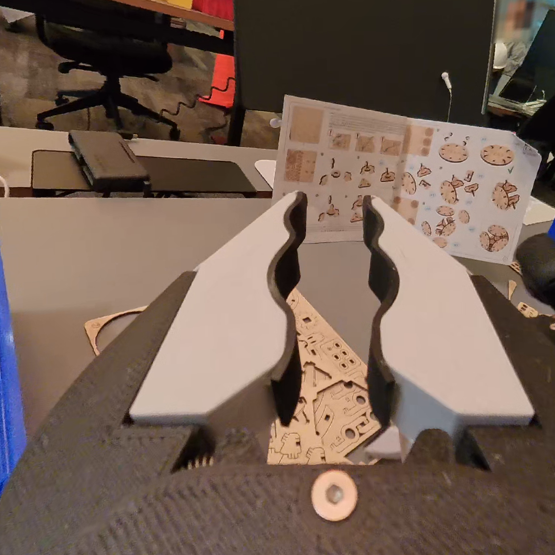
Query: The spot at (152, 353) closer than the spot at (408, 0)?
Result: yes
Query: Please tell me the depth of the spot at (214, 196) as seen from the camera.
Result: 531 millimetres
Query: Roughly how much farther back than the spot at (468, 478) is the spot at (75, 86)?
Result: 2559 millimetres
Query: Can you tell how far the spot at (553, 517) is from the camera?
Result: 47 millimetres
